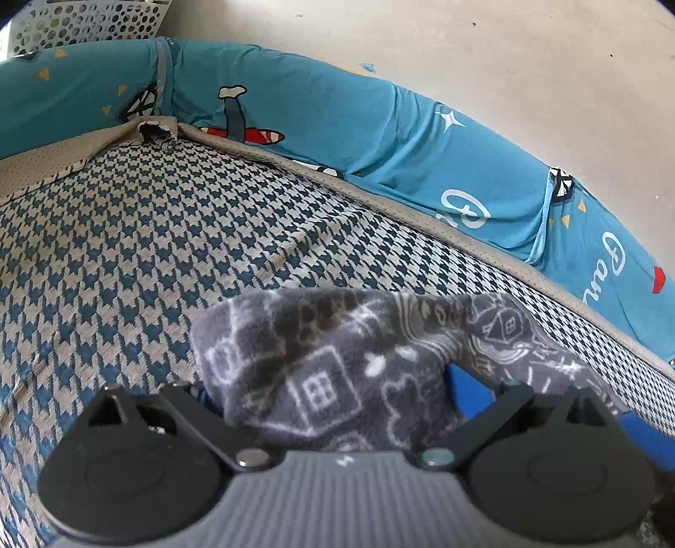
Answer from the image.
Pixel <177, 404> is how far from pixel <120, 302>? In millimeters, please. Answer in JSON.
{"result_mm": 155}
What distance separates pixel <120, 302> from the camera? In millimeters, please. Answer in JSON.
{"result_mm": 182}
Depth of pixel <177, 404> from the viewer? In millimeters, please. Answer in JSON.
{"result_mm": 77}
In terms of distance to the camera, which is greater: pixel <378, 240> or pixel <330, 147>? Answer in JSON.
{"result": "pixel <330, 147>"}
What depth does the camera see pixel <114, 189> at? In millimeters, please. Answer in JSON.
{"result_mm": 258}
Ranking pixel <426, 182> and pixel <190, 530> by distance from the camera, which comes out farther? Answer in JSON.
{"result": "pixel <426, 182>"}
